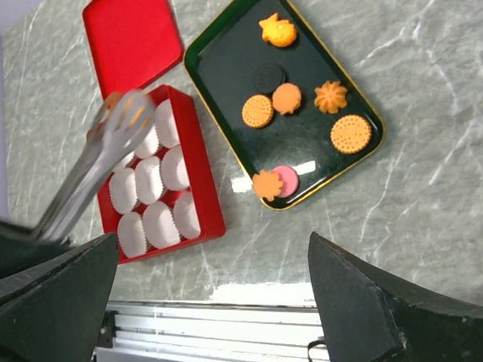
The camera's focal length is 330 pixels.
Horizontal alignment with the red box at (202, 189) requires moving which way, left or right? Left.
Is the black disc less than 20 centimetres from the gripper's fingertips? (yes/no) No.
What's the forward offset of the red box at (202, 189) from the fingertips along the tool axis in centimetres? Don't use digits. Twenty-five centimetres.
